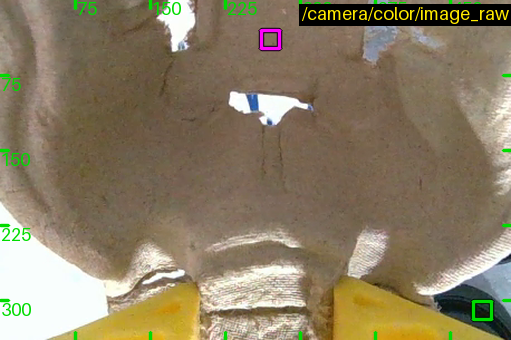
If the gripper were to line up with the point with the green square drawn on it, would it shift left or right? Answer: right
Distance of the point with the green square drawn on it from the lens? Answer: 12.3 inches
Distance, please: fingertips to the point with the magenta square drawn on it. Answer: 2.5 inches
